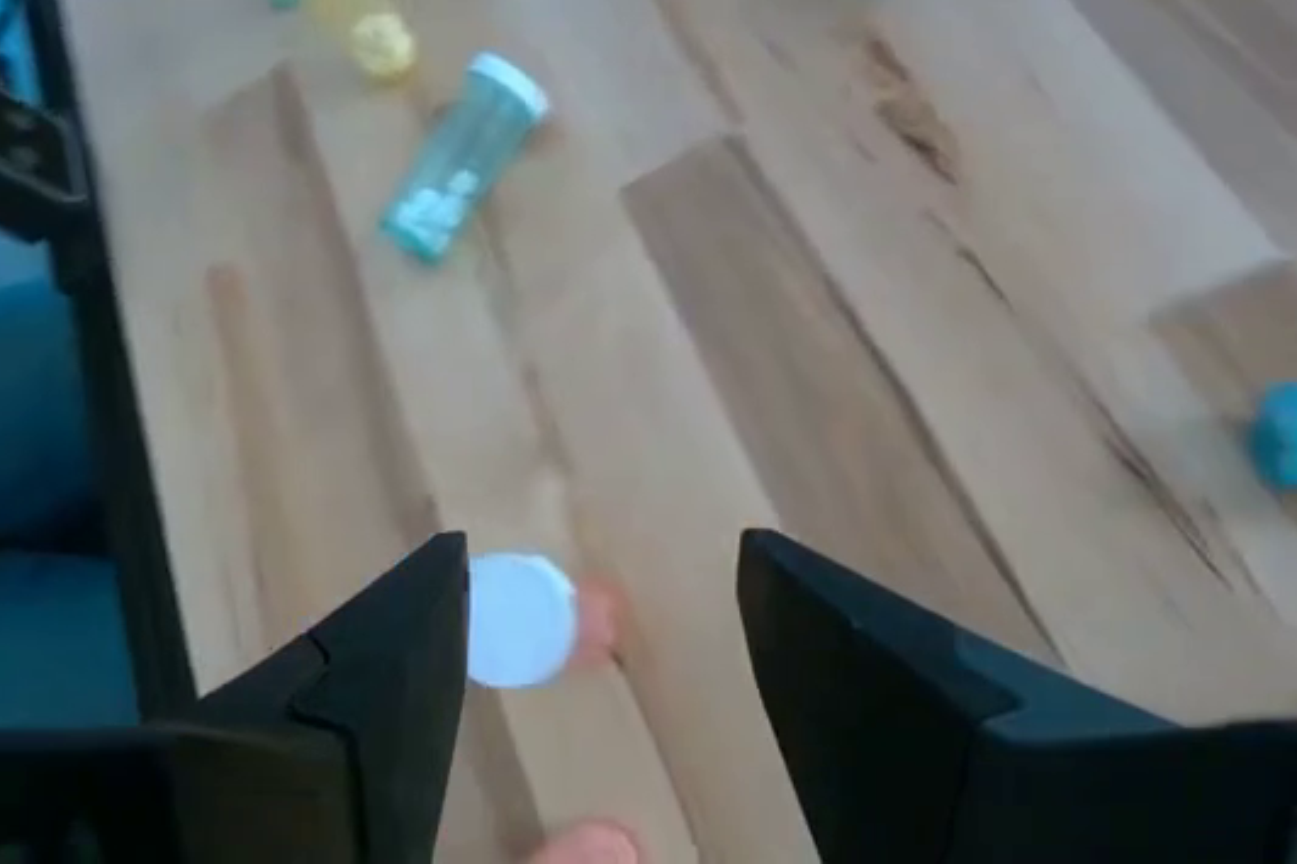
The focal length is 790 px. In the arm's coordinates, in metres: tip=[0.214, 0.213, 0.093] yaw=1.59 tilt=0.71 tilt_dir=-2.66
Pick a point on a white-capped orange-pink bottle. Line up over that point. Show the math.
White-capped orange-pink bottle: pixel (538, 621)
Where the gripper would land: (725, 596)
Error right in the image ≈ -0.027 m
Error up in the image ≈ -0.007 m
Image right, in the arm's axes = (cos(yaw), sin(yaw)) = (cos(1.59), sin(1.59)) = (-0.019, 1.000)
Image up, in the arm's axes = (-sin(yaw), cos(yaw)) = (-1.000, -0.019)
Move = error right * image right + error up * image up = -0.027 * (-0.019, 1.000) + (-0.007) * (-1.000, -0.019) = (0.008, -0.027) m
Goal = tip + move = (0.214, 0.213) + (0.008, -0.027) = (0.222, 0.186) m
Length of the move = sqrt(0.008^2 + (-0.027)^2) = 0.028 m
Lined up before moving (within 0.02 m)? 0.028 >= 0.02, so no
